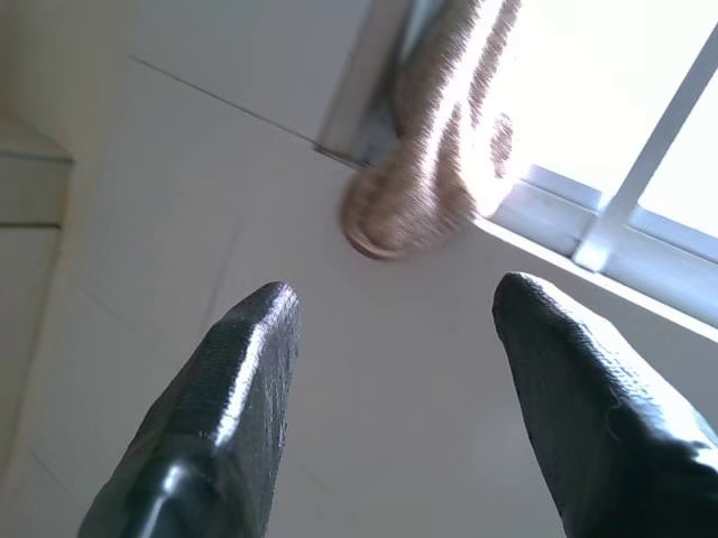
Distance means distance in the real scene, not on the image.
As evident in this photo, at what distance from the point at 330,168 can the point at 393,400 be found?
0.173m

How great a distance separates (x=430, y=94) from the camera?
25.4cm

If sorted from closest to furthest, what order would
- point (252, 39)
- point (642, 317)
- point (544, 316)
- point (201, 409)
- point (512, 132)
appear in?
point (201, 409)
point (544, 316)
point (642, 317)
point (512, 132)
point (252, 39)

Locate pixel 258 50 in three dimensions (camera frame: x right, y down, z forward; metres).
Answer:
(-0.079, -0.168, 0.357)

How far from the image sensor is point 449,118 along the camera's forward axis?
25.8 centimetres

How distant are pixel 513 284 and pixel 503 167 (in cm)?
22.0

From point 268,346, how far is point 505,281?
2.16 inches

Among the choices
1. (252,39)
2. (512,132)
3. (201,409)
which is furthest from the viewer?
(252,39)

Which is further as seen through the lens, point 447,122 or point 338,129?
point 338,129

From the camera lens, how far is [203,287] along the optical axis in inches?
16.28

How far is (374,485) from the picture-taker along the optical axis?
0.338 m

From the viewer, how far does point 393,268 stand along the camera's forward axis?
311 mm

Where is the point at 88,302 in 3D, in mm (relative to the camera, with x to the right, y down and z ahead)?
(-302, 42, 504)

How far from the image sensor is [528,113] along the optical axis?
0.313 m

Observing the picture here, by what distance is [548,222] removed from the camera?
0.343 metres

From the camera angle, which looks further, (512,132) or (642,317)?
(512,132)

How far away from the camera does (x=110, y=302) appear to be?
485 millimetres

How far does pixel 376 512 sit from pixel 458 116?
0.286 m

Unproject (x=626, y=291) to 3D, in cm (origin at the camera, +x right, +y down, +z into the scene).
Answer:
(17.1, 1.8, 28.9)

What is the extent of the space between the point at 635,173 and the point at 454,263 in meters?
0.147

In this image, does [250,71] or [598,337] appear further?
[250,71]

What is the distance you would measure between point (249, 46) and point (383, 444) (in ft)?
1.062

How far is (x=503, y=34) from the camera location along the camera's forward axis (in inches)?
11.00
